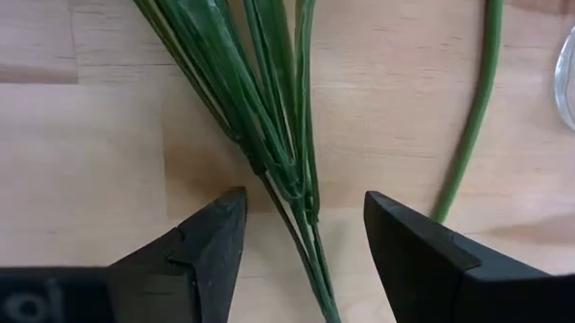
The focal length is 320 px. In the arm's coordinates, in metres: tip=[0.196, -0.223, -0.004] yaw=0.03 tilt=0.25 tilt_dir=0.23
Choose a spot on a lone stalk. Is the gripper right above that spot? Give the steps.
Lone stalk: pixel (477, 100)
Where the gripper would land: (306, 202)
Offset right in the picture ≈ 0.067 m
Offset up in the picture ≈ 0.034 m
Picture right, in the arm's axes = (cos(yaw), sin(yaw)) = (cos(0.03), sin(0.03)) = (1.000, 0.030)
Picture up, in the arm's axes = (-sin(yaw), cos(yaw)) = (-0.030, 1.000)
Move = offset right * picture right + offset up * picture up = 0.067 * (1.000, 0.030) + 0.034 * (-0.030, 1.000) = (0.066, 0.036) m
Target = tip + move = (0.196, -0.223) + (0.066, 0.036) = (0.262, -0.187) m
Length of the move = sqrt(0.066^2 + 0.036^2) = 0.075 m
Lined up (within 0.02 m)? 0.075 >= 0.02, so no
